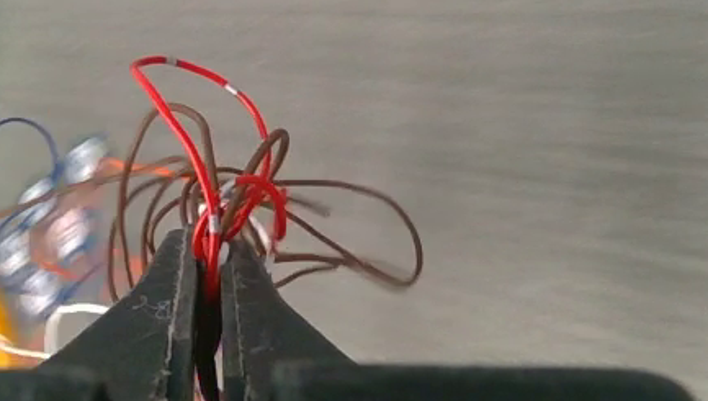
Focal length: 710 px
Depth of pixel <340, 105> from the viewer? 36.6 cm
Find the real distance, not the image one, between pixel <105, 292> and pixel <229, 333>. 37.8 cm
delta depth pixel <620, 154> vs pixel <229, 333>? 21.4 cm
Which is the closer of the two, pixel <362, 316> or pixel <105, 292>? pixel <362, 316>
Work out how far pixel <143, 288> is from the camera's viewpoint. 10.7 cm
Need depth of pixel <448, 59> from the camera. 34.1 cm
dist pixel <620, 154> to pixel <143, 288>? 24.6 cm
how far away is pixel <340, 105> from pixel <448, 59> 5.9 cm
